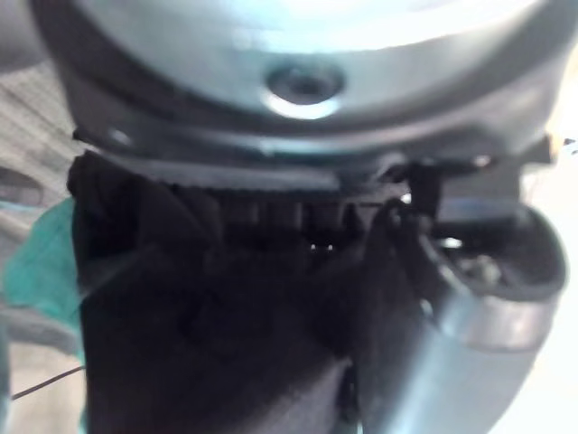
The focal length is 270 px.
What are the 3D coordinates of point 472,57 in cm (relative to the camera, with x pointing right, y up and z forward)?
(2.6, 2.7, 4.1)

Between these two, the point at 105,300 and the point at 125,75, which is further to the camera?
the point at 105,300

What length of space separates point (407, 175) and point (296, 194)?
29 mm

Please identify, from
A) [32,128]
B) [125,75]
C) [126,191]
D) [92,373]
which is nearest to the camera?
[125,75]

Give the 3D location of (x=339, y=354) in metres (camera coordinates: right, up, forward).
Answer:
(0.010, -0.033, 0.071)

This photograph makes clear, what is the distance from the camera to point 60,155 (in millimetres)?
571

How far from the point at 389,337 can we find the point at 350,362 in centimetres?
1.9

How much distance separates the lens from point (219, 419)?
2.42 inches

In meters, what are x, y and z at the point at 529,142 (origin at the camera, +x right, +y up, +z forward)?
(0.042, 0.016, 0.049)

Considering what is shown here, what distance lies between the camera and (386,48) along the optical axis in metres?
0.040

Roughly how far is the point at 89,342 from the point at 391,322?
0.083m

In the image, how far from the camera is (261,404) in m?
0.063

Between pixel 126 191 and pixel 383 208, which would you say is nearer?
pixel 383 208

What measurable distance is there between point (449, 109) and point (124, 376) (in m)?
0.094

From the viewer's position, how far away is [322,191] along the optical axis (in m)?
0.065

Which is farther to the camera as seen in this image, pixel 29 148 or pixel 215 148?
pixel 29 148

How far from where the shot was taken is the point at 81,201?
0.108 metres

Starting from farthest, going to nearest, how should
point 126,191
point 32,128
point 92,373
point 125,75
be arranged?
point 32,128 → point 126,191 → point 92,373 → point 125,75

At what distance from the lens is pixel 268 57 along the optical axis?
43 millimetres

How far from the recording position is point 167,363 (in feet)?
0.231

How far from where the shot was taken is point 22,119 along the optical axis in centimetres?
50.6

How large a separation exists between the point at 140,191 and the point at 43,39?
0.061m

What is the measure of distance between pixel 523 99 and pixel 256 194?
0.228 feet
